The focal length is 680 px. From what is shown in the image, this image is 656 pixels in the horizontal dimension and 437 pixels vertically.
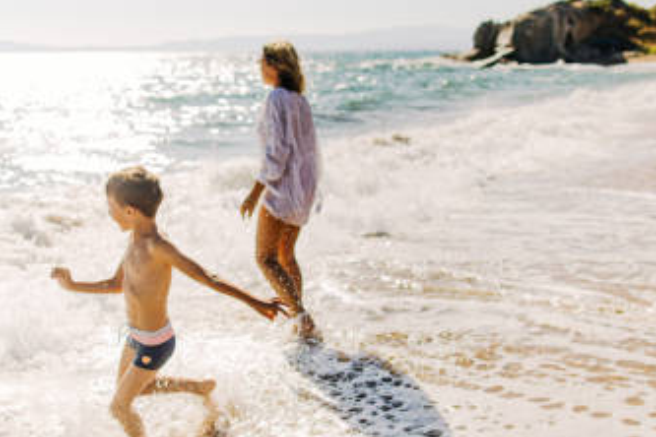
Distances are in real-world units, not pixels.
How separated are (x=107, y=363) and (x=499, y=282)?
332 cm

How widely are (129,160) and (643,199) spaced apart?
12209 millimetres

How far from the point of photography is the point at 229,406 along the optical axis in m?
3.78

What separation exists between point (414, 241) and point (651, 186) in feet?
14.4

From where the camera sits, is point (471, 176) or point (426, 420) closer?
point (426, 420)

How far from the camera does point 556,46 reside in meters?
79.3

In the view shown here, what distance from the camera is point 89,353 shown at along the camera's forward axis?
4.62 meters

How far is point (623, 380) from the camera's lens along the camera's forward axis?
403 centimetres

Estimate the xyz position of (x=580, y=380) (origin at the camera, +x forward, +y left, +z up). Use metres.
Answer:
(4.05, -1.44, -0.93)

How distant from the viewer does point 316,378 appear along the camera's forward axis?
4.18 m

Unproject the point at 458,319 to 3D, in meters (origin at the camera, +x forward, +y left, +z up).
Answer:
(5.10, -0.95, -0.74)

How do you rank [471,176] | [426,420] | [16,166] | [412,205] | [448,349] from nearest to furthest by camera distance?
[426,420] < [448,349] < [412,205] < [471,176] < [16,166]

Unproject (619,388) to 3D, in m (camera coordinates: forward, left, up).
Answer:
(3.93, -1.61, -0.94)

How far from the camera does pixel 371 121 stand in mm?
26329

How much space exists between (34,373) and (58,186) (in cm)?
939

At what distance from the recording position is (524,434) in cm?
347

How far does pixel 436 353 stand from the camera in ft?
14.9

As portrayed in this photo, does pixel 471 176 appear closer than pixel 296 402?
No

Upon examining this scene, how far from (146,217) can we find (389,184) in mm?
8105

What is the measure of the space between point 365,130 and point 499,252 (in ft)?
54.6

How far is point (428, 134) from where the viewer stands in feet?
65.3

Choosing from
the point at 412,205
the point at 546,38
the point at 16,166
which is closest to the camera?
the point at 412,205

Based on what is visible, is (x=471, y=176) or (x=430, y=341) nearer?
(x=430, y=341)
